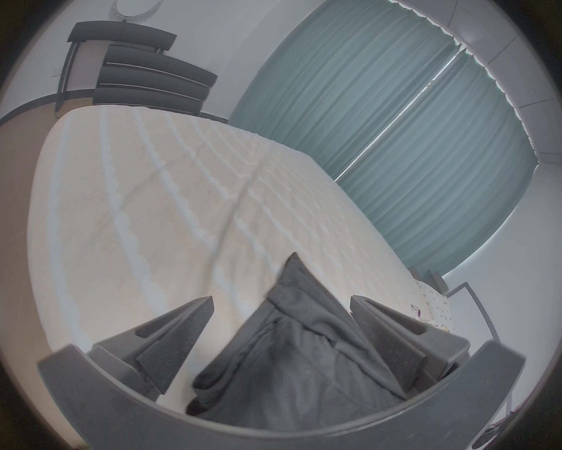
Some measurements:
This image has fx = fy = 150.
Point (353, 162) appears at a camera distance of 134.9 cm.
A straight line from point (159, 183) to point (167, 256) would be 10.8 cm long.
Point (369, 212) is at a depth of 139.1 cm.
